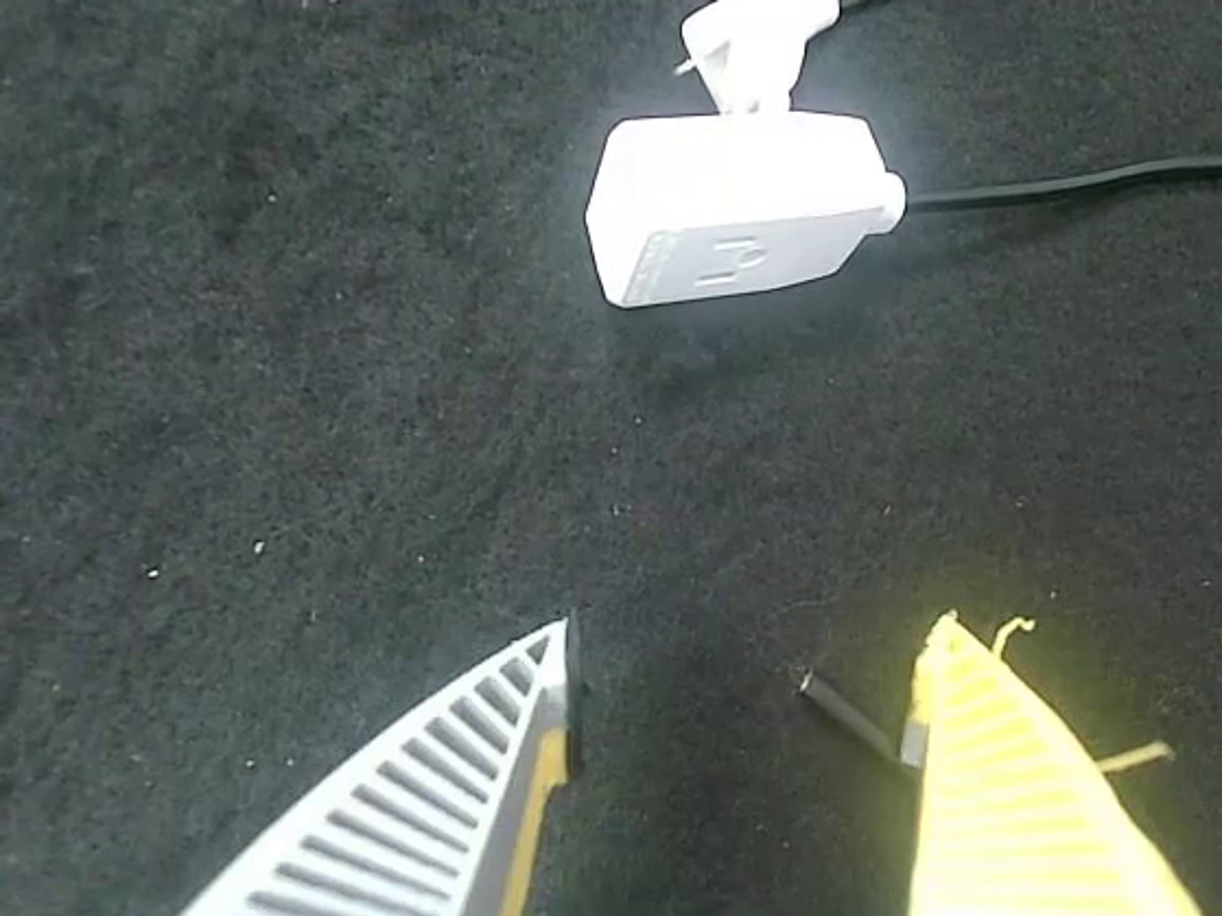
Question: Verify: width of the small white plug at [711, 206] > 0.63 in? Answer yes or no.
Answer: yes

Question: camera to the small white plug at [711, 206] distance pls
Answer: Looks like 17.0 cm.

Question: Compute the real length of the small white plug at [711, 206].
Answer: Estimated 5.9 cm.

